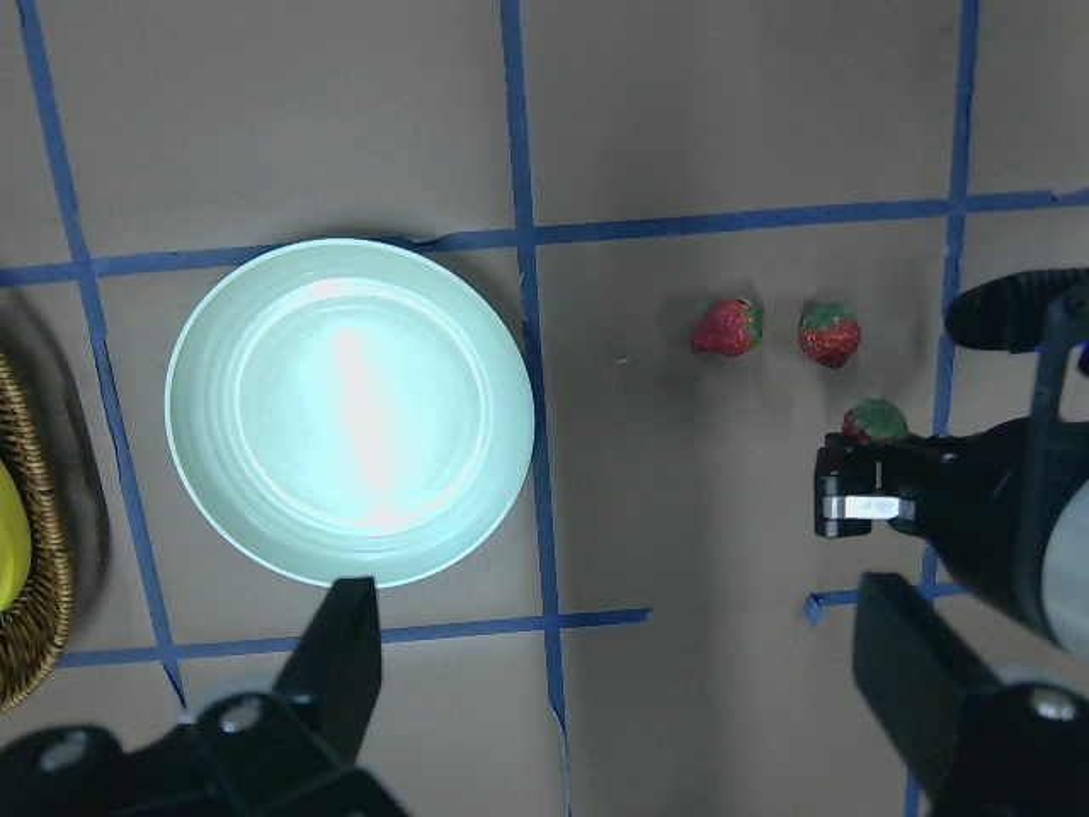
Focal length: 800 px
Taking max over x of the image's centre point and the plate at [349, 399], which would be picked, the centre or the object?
the centre
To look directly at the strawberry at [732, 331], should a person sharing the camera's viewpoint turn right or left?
right
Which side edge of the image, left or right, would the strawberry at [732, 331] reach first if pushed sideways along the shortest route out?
right
